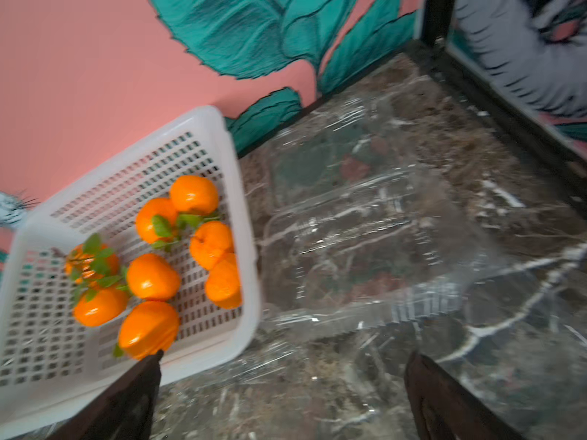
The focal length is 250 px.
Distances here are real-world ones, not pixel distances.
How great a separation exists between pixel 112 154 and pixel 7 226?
20.8 centimetres

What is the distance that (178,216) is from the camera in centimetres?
33.8

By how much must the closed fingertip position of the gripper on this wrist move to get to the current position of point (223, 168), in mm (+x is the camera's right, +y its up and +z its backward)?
(-68, 102, -154)

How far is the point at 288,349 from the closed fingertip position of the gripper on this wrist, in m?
0.190

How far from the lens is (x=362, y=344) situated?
247 mm

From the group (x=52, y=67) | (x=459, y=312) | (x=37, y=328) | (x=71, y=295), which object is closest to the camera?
(x=459, y=312)

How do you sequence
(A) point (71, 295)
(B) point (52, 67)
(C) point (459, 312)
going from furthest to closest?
(A) point (71, 295) → (B) point (52, 67) → (C) point (459, 312)

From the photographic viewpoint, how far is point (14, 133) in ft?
0.940

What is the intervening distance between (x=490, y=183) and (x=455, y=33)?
0.255 metres

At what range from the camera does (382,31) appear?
37.4 cm

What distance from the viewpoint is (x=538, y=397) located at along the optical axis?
0.649ft

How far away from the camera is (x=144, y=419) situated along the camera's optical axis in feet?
0.262

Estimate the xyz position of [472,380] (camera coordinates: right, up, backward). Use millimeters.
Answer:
(151, -127, -213)

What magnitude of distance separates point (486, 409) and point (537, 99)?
394mm

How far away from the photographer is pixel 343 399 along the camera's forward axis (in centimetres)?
23.4

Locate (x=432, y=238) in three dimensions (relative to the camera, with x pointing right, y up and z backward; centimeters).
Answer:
(14.4, -1.8, -26.4)

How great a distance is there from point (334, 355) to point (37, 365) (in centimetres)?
36.7

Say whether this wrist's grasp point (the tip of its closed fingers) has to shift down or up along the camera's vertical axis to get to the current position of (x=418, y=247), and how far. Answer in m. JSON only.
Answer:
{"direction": "up", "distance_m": 0.026}

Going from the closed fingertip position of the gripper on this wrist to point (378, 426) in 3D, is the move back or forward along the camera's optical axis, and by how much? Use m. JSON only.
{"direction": "forward", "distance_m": 0.126}

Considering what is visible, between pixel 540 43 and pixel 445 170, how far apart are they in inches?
6.38

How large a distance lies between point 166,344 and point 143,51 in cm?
31.8

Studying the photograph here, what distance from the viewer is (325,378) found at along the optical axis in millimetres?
246

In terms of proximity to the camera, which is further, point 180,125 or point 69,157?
point 69,157

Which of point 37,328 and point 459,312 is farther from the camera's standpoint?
point 37,328

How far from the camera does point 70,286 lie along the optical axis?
13.87 inches

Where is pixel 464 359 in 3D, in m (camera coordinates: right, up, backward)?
(0.148, -0.113, -0.219)

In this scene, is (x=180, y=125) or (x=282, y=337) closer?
(x=282, y=337)
